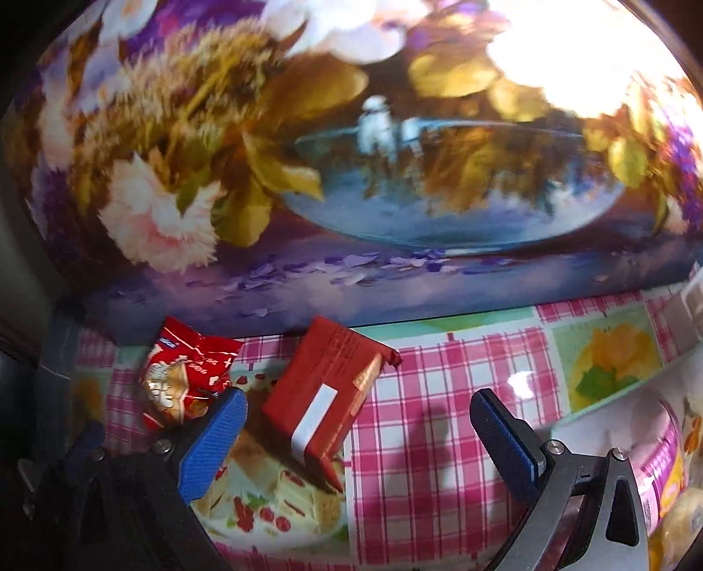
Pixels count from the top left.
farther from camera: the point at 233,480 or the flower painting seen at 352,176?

point at 233,480

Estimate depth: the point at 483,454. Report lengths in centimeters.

11.4

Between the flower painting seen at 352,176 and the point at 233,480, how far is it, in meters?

0.175

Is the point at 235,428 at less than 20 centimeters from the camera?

yes

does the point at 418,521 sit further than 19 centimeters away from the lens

no

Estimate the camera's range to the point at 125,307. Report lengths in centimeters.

15.1

